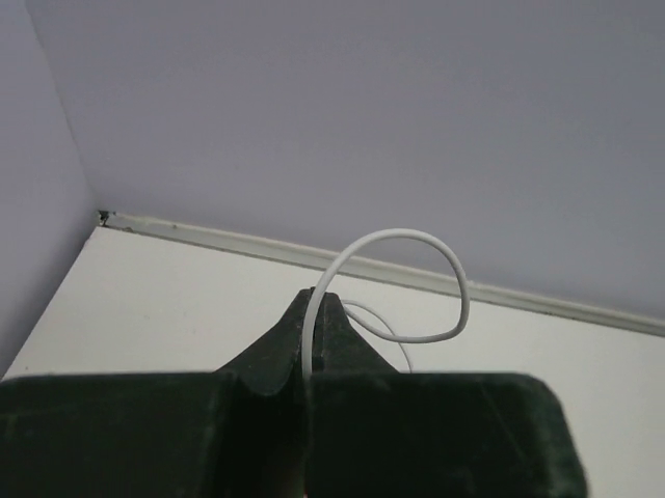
[request] Guess how far the spot at pixel (610, 378) is from the lens. Tell me briefly.
[reply] Close to 63 cm.
[request] Work out how far the spot at pixel (9, 273) is from the camera's viewpoint. Tell me briefly.
[reply] Around 45 cm.
[request] how far away is the spot at pixel (107, 299) from the camera in this shot
Tell me briefly.
[reply] Close to 53 cm.
[request] The spot at pixel (610, 378) to the spot at pixel (202, 123), how far? Tell me briefly.
[reply] It's about 70 cm.
[request] Along the viewing direction, how far away is the spot at pixel (202, 123)? Tell me briefly.
[reply] 49 cm from the camera.
